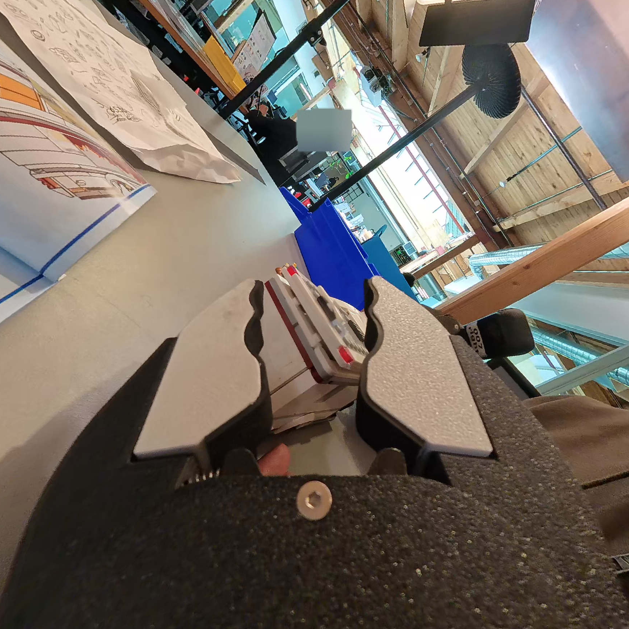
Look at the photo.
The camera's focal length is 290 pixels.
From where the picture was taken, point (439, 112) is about 144.6 cm away.
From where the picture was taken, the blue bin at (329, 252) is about 53.3 cm away.
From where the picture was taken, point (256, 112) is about 210.0 cm away.
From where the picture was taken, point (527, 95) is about 283.1 cm away.
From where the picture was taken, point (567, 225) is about 401.3 cm away.
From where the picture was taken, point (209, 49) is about 191.6 cm away.
